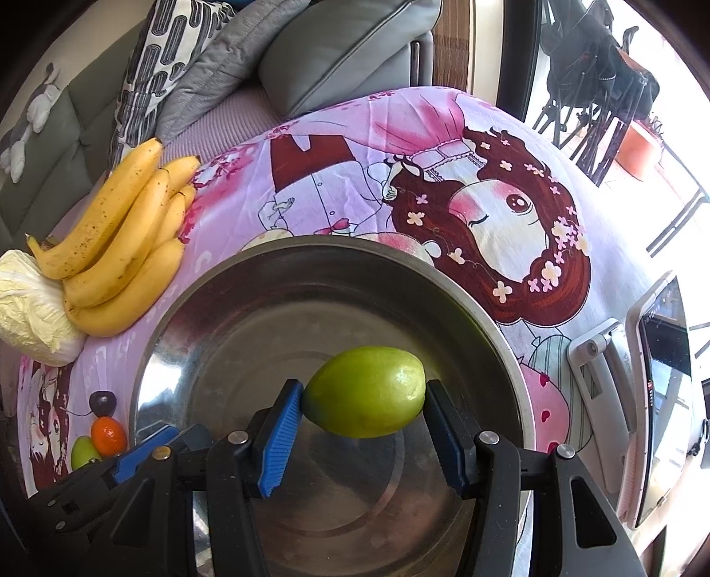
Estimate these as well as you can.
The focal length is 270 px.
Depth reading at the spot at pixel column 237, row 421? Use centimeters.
15.2 cm
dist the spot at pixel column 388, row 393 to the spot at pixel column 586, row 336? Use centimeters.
14.5 cm
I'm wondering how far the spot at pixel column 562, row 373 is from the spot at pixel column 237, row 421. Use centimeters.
20.6 cm
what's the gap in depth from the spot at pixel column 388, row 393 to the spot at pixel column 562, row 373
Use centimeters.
3.3 cm
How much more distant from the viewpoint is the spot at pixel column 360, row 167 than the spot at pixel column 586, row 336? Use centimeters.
8.5 cm
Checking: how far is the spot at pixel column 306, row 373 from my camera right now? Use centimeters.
15.8 cm
